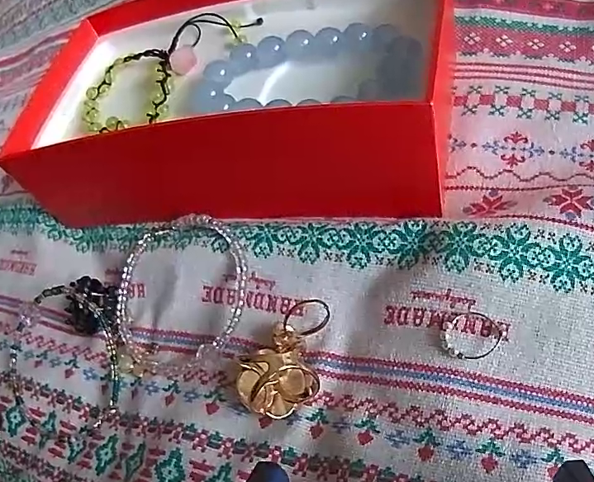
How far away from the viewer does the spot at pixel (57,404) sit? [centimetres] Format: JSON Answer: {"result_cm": 19.0}
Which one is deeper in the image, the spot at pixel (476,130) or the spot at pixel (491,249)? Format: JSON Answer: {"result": "spot at pixel (476,130)"}
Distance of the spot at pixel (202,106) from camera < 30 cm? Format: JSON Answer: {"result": true}
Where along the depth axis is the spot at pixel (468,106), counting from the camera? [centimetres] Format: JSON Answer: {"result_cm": 19.9}
